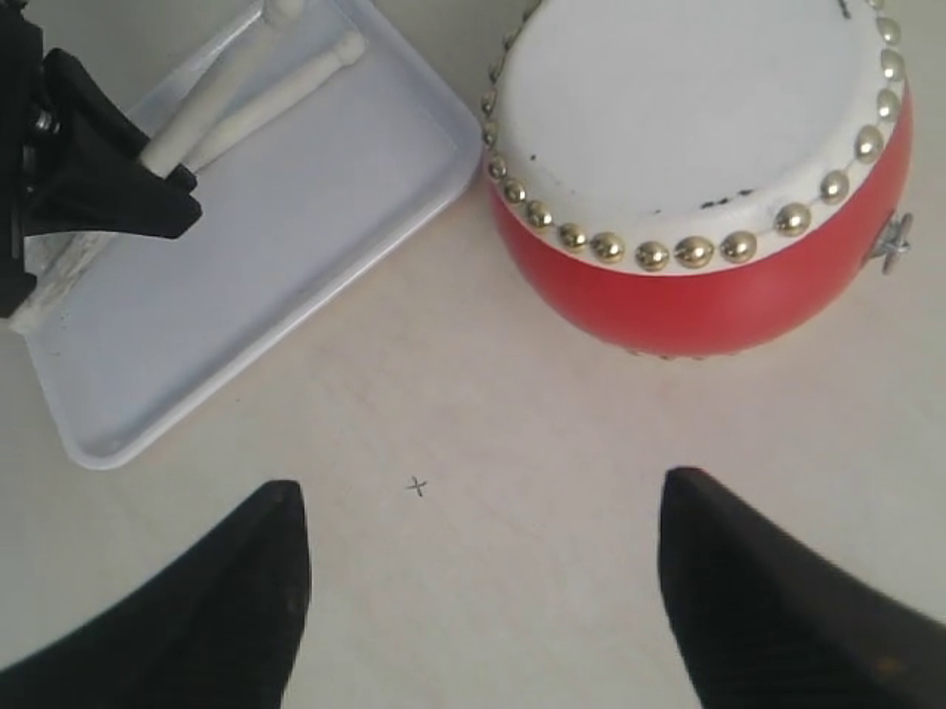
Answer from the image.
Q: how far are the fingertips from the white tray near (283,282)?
26.8 cm away.
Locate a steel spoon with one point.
I can't answer that: there isn't a steel spoon in the photo.
